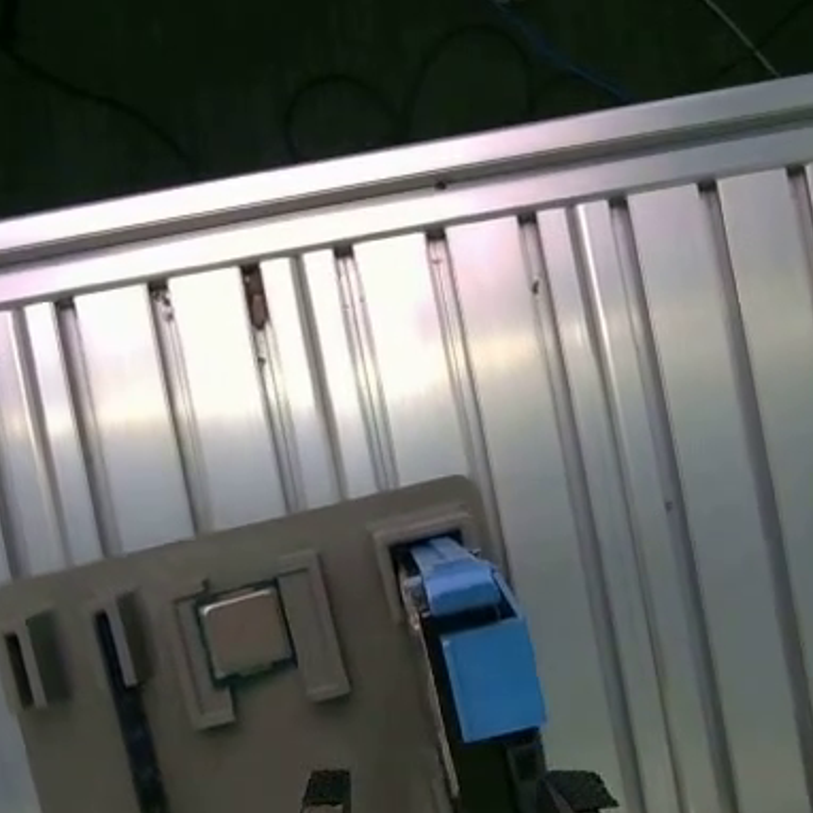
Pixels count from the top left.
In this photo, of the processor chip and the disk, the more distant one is the processor chip.
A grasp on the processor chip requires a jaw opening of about 3.3 cm.
